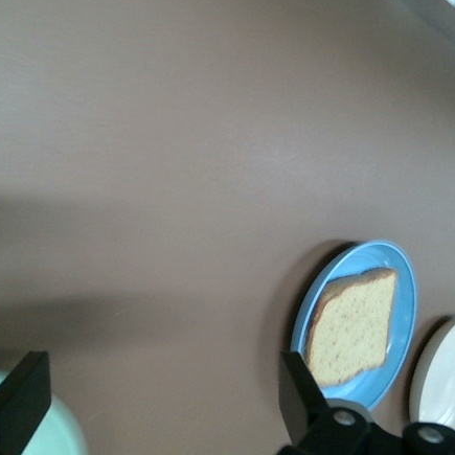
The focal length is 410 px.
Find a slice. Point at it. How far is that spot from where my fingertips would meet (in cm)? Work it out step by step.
Where the fingertips would meet: at (166, 361), depth ≈ 16.4 cm
Slice: at (347, 339), depth ≈ 41.6 cm
Ahead = object depth - fingertip depth = 41.6 - 16.4 = 25.2 cm
Right of the fingertips ≈ 17.1 cm
Down from the fingertips ≈ 7.3 cm
Total distance = √(ahead² + right² + down²) = √(25.2² + 17.1² + 7.3²) = 31.3 cm
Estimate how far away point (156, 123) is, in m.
0.292
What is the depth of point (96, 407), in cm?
29.5
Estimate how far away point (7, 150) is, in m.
0.241
